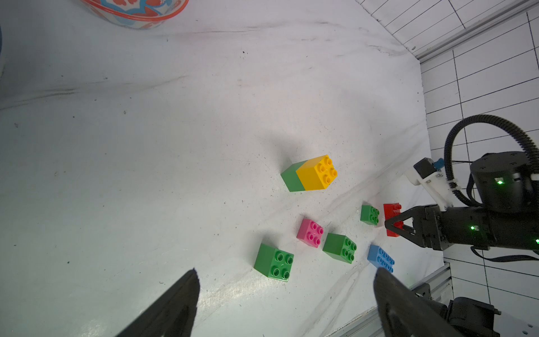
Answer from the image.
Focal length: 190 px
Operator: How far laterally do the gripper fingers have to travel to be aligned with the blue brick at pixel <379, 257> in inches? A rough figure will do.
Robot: 8in to the right
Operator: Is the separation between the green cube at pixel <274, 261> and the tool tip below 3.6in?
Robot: No
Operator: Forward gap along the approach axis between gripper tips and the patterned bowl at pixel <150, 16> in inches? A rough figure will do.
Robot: 7in
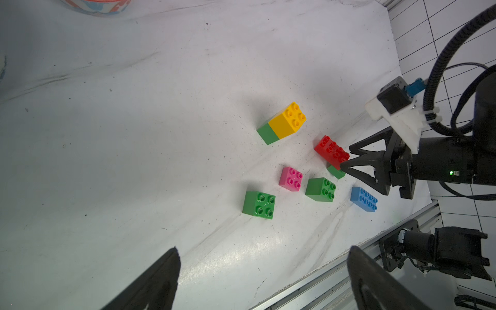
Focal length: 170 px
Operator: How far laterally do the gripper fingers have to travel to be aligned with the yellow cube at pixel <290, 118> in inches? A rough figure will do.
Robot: 2in to the right
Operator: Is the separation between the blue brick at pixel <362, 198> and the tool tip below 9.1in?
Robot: No
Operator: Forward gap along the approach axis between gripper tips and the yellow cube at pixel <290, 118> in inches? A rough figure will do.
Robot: 7in
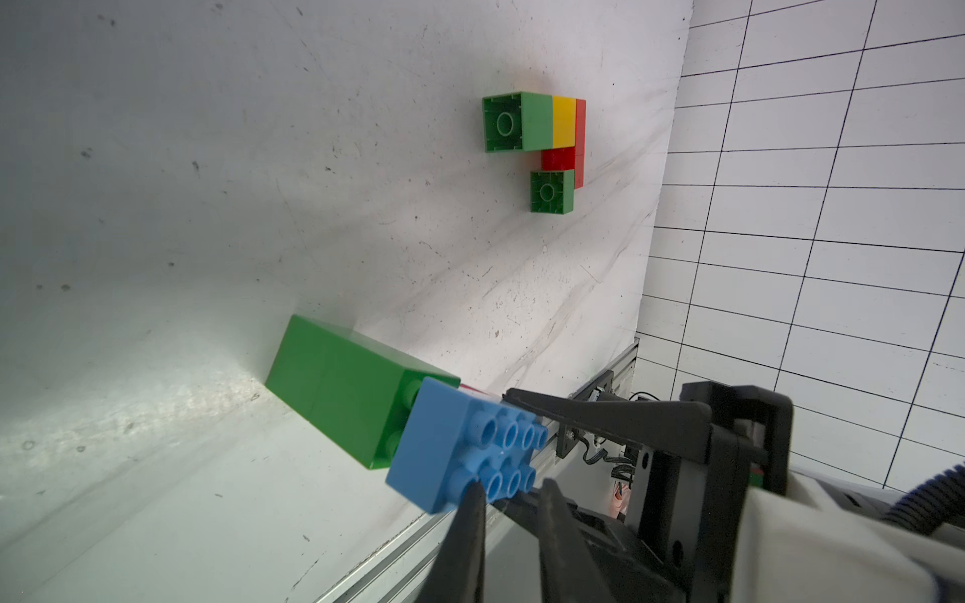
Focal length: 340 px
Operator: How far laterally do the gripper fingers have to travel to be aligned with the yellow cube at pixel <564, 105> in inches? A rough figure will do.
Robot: 2in to the right
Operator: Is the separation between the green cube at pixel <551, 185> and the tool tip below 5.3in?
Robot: No
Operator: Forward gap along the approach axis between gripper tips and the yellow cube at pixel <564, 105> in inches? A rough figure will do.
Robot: 9in
